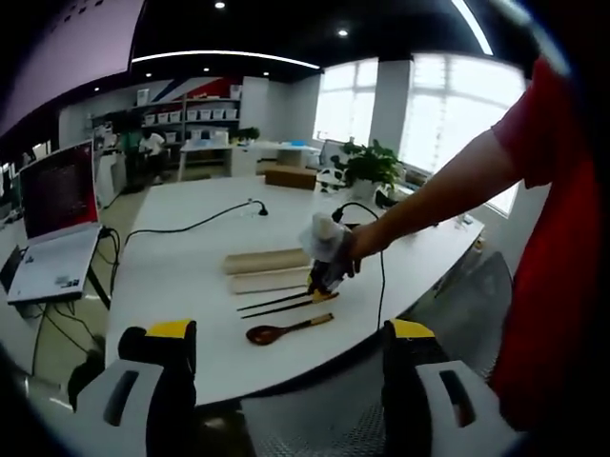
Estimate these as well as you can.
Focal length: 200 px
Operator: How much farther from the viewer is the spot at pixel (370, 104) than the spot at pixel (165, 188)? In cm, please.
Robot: 216.2 cm
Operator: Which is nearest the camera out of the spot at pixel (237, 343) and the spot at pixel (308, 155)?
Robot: the spot at pixel (237, 343)
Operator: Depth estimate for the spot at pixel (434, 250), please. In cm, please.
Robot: 70.8 cm
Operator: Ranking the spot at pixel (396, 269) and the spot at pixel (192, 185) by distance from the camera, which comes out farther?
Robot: the spot at pixel (192, 185)
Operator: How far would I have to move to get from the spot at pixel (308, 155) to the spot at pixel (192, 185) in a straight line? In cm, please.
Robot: 271.7 cm
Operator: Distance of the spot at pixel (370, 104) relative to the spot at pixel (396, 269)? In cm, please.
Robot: 373.6 cm
